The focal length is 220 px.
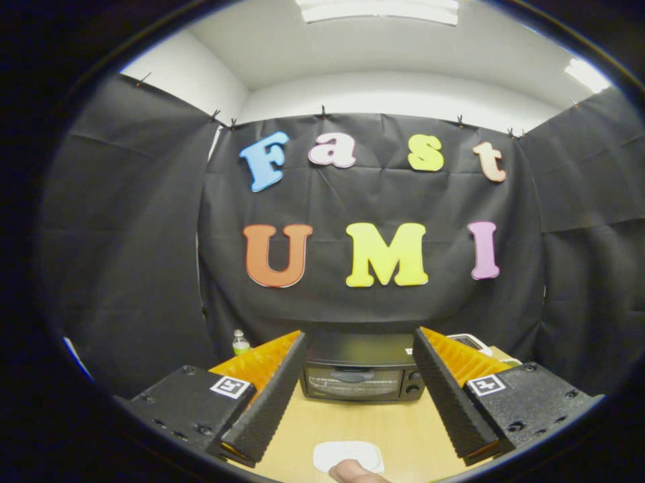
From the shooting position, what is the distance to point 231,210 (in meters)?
1.030

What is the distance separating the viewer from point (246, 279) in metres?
0.981

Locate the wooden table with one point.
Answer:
[369,422]

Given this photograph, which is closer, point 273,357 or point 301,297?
point 273,357

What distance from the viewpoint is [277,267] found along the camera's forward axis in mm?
971

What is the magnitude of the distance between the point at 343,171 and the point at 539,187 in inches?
44.68

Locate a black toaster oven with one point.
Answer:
[360,372]

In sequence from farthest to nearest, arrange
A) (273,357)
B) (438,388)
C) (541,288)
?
1. (541,288)
2. (273,357)
3. (438,388)

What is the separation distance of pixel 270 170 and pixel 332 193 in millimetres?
359

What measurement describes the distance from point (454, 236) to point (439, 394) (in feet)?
3.107

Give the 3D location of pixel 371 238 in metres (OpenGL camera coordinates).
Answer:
(0.205, 0.015, -0.917)

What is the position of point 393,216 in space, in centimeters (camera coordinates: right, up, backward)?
(30.4, 12.8, -91.3)

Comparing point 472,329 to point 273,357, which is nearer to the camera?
point 273,357

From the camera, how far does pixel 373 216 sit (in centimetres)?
92.7

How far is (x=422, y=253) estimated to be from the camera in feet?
2.844

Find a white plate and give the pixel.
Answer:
(347, 455)

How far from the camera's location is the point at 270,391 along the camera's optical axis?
7.4 cm

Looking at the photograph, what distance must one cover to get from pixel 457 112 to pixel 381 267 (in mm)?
1199

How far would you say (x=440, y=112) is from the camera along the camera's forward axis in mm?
958

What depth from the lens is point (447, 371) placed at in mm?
75

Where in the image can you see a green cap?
(240, 342)
